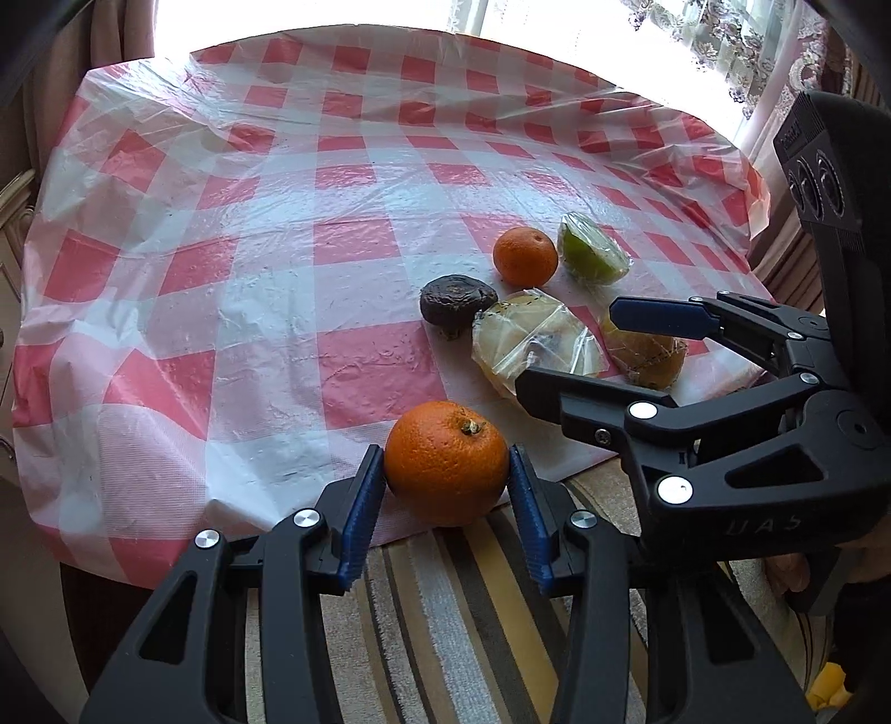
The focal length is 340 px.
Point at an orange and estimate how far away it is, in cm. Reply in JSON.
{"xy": [444, 453], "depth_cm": 10.1}
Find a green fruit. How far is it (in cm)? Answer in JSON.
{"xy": [592, 257], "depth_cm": 20.0}
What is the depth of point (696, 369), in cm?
20.4
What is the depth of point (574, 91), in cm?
47.2
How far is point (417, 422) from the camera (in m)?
0.11
